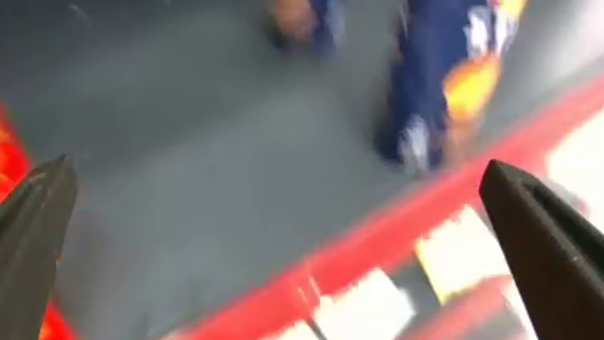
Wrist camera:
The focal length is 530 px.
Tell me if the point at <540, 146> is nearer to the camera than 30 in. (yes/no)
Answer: Yes.
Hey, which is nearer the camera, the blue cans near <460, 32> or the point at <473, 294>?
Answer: The blue cans near <460, 32>.
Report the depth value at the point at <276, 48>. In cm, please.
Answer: 51.5 cm.
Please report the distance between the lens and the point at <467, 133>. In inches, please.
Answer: 16.7 in.
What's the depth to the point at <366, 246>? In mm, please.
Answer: 365 mm.
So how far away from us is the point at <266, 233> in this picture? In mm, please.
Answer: 356 mm.
